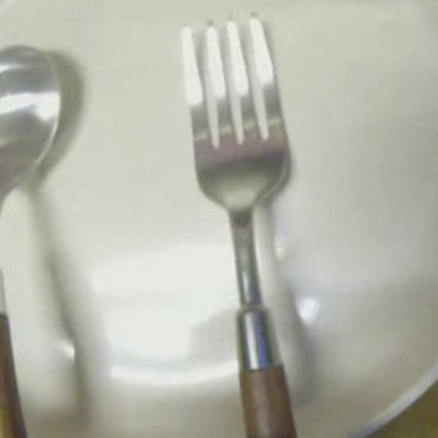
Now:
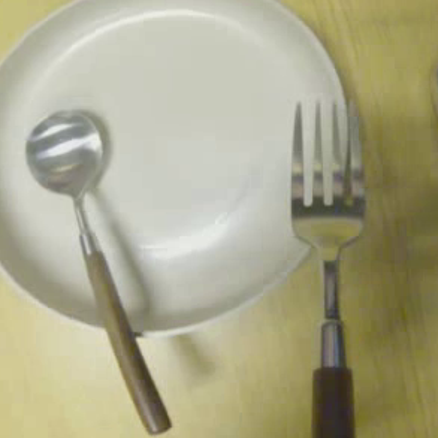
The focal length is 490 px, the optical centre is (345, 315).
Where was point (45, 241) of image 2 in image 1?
out of view
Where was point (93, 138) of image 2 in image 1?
[50, 98]
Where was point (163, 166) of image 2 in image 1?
[152, 165]
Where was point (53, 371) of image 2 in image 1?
out of view
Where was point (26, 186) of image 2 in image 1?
out of view
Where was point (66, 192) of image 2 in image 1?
out of view
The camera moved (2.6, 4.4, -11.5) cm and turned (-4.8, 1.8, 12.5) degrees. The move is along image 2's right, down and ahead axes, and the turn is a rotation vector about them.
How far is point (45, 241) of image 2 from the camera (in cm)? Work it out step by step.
Match in image 1: out of view, so can't triangulate
Estimated depth ≈ 22.7 cm
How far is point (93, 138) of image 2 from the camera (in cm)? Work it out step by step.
Match in image 1: (50, 98)
Lens distortion: too large to triangulate
Estimated depth ≈ 22.0 cm
